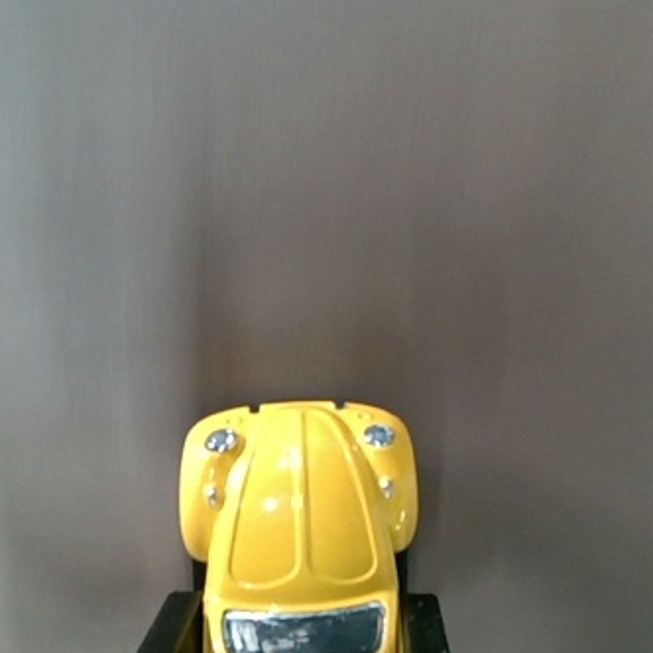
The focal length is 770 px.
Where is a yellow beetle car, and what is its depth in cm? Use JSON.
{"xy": [296, 488], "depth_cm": 14.5}
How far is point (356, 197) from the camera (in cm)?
16.1
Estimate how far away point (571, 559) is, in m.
0.180
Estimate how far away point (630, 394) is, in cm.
17.6
